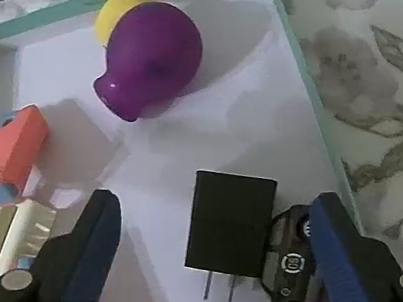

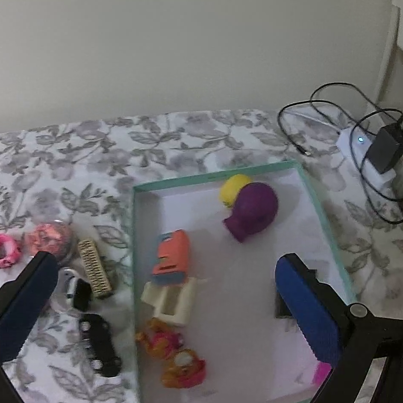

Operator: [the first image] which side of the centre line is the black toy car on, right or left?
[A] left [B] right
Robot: B
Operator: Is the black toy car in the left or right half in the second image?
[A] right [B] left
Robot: B
